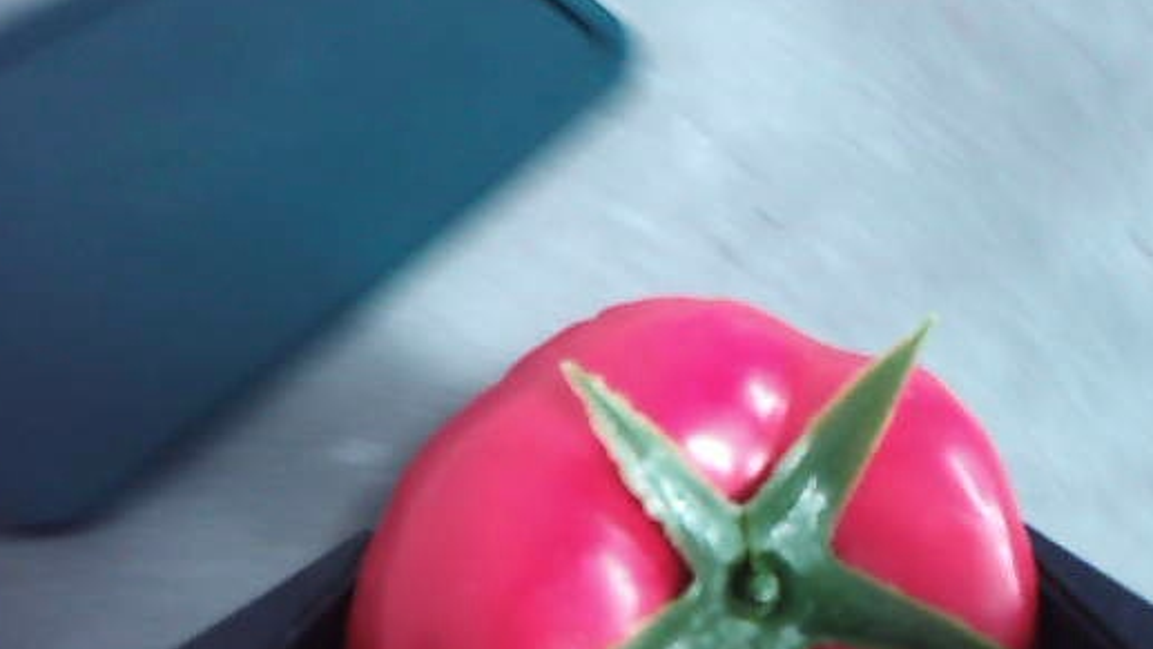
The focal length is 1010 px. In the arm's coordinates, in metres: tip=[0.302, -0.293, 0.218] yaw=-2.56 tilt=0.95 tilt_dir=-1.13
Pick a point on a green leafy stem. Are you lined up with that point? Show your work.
Green leafy stem: at (750, 585)
Spot straight below the gripper: (702, 554)
Error right in the picture ≈ 0.000 m
Error up in the picture ≈ -0.011 m
Picture right, in the arm's axes = (cos(yaw), sin(yaw)) = (cos(-2.56), sin(-2.56)) = (-0.836, -0.549)
Picture up, in the arm's axes = (-sin(yaw), cos(yaw)) = (0.549, -0.836)
Move = error right × picture right + error up × picture up = 0.000 × (-0.836, -0.549) + (-0.011) × (0.549, -0.836) = (-0.006, 0.009) m
Goal = tip + move = (0.302, -0.293) + (-0.006, 0.009) = (0.296, -0.284) m
Distance to move = √((-0.006)² + 0.009²) = 0.011 m
Lined up (within 0.02 m)? 0.011 < 0.02, so yes
